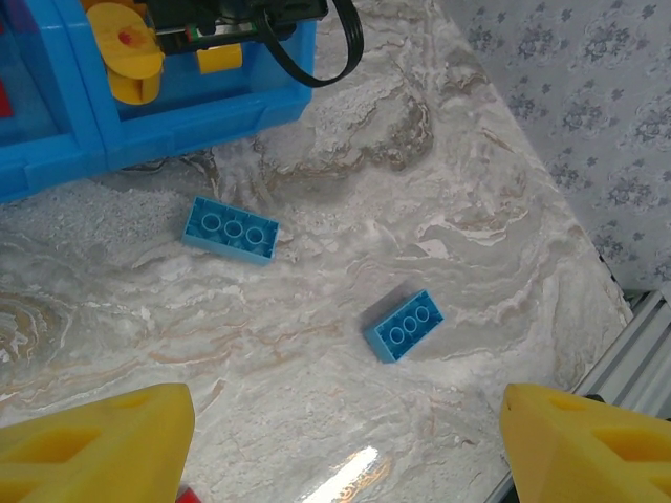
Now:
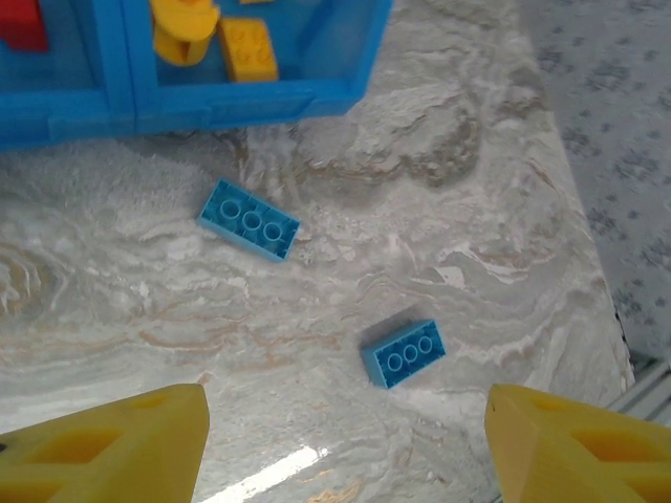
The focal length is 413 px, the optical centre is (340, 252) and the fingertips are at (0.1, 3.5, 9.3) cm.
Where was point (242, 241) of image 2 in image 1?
[228, 249]
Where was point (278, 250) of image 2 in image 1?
[264, 252]
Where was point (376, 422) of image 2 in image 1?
[393, 398]
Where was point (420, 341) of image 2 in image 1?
[417, 311]
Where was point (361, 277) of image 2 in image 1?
[348, 264]
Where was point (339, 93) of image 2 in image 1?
[287, 99]
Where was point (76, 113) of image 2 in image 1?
[50, 157]
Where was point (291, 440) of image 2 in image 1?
[315, 430]
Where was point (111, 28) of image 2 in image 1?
[69, 73]
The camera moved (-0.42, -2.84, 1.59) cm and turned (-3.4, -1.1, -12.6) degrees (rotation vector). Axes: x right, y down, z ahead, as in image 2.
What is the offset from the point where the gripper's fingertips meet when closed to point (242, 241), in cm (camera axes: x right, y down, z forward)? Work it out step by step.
Same point in image 1: (228, 249)
Lens distortion: small
With the camera's turn undone = (228, 249) rotated by (3.4, 1.1, 12.6) degrees = (242, 201)
Shift in y = 201 - 241 = -40 px
Pixels from centre = 201 - 252 = -51 px
Depth = (focal length * move down - pixels from centre * move ahead) / shift = (413 * (-2.84) - (-51) * 1.59) / (-40) = (-1172.92 - (-81.09)) / (-40) = -1091.83 / (-40) = 27.3 cm
Right of the camera = (x - centre x) * depth / focal length = (242 - 340) * 27.3 / 413 = -6.5 cm
Down from the camera = (y - centre y) * depth / focal length = (241 - 252) * 27.3 / 413 = -0.7 cm
From the fingertips = (right, down, depth) - fingertips = (-6.5, -0.7, 27.3) - (0.1, 3.5, 9.3) = (-6.6, -4.2, 18.0) cm
Between the fingers? no
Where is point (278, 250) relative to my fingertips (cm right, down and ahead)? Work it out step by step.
Same point in image 1: (264, 252)
Lens distortion: small
With the camera's turn undone = (264, 252) rotated by (3.4, 1.1, 12.6) degrees = (276, 212)
Shift in y = 212 - 250 = -38 px
Pixels from centre = 212 - 252 = -40 px
Depth = (focal length * move down - pixels from centre * move ahead) / shift = (413 * (-2.84) - (-40) * 1.59) / (-38) = (-1172.92 - (-63.6)) / (-38) = -1109.32 / (-38) = 29.2 cm
Right of the camera = (x - centre x) * depth / focal length = (278 - 340) * 29.2 / 413 = -4.4 cm
Down from the camera = (y - centre y) * depth / focal length = (250 - 252) * 29.2 / 413 = -0.1 cm
From the fingertips = (right, down, depth) - fingertips = (-4.4, -0.1, 29.2) - (0.1, 3.5, 9.3) = (-4.5, -3.6, 19.9) cm
Between the fingers? no
